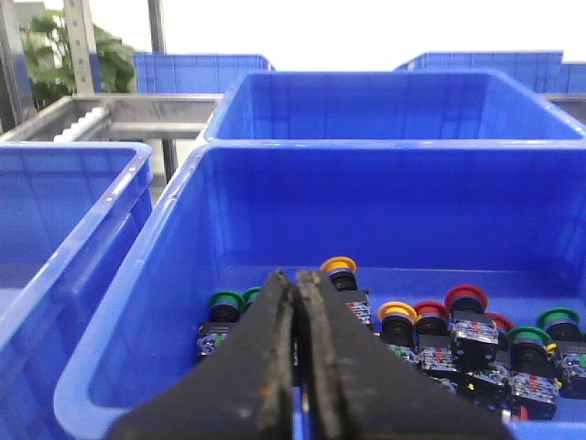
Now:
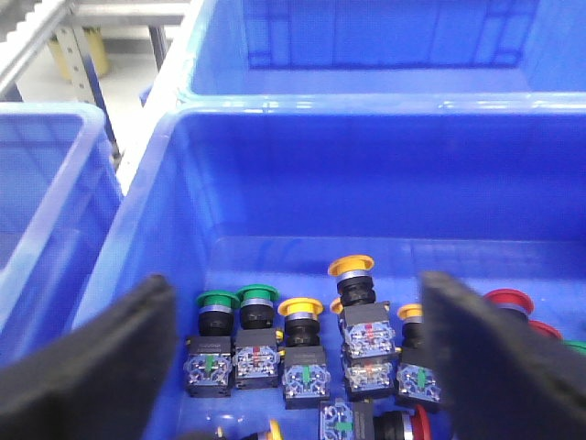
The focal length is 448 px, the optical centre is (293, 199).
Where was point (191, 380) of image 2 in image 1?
[203, 353]
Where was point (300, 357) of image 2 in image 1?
hidden
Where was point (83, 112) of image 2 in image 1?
[137, 146]
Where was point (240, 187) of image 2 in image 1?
[249, 214]
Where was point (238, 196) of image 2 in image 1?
[246, 223]
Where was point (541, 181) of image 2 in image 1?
[484, 209]
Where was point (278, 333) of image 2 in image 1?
hidden
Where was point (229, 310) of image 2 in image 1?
[235, 306]
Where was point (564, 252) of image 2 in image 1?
[517, 279]
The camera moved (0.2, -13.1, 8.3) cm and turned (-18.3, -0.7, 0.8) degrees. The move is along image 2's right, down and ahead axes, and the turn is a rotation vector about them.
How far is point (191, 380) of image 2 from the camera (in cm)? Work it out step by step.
Match in image 1: (203, 353)
Lens distortion: small
With the camera's turn undone = (203, 353) rotated by (18.3, 0.7, -0.8) degrees = (215, 205)
Parallax in y = 205 - 380 = -175 px
Pixels from centre = 205 - 199 = 6 px
Depth = (focal length × move down - pixels from centre × move ahead) / parallax = (448 × (-13.1) - 6 × 8.3) / (-175) = (-5868.8 - 49.8) / (-175) = -5918.6 / (-175) = 33.8 cm
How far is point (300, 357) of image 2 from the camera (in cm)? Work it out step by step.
Match in image 1: hidden, so can't triangulate
Depth by eye ≈ 35.3 cm
